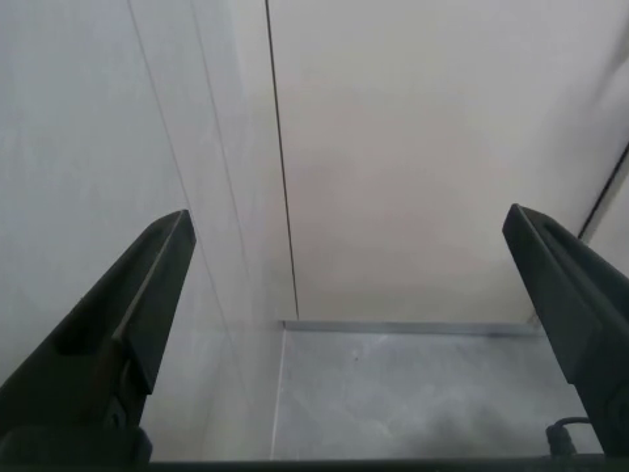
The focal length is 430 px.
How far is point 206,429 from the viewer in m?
0.350

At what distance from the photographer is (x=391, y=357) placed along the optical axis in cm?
80.1

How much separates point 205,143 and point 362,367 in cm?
58.6

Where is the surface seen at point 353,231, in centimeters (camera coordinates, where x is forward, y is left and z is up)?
(58.7, -5.4, 0.6)

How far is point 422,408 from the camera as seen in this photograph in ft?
2.400

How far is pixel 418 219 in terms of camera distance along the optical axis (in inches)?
22.26

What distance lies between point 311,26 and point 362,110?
0.330 ft

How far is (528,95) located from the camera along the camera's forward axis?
43.5 centimetres

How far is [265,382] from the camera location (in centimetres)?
62.7

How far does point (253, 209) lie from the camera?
0.505 meters

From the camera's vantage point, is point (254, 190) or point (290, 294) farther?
point (290, 294)

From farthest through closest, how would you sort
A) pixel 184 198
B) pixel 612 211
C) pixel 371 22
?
pixel 612 211 → pixel 371 22 → pixel 184 198

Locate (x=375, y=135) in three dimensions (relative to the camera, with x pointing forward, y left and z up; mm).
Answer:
(477, -69, 113)

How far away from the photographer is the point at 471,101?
0.443 meters

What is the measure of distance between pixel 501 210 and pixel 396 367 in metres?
0.376

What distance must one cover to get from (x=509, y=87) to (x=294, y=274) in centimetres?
38.7

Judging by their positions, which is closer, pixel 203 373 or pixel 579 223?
pixel 203 373

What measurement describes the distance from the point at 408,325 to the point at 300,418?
0.888ft

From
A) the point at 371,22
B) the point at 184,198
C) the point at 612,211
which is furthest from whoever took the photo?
the point at 612,211

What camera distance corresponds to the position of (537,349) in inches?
31.49

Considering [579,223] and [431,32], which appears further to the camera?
[579,223]

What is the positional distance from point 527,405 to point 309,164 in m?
0.581

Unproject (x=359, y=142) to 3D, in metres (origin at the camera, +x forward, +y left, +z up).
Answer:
(0.485, -0.052, 0.107)
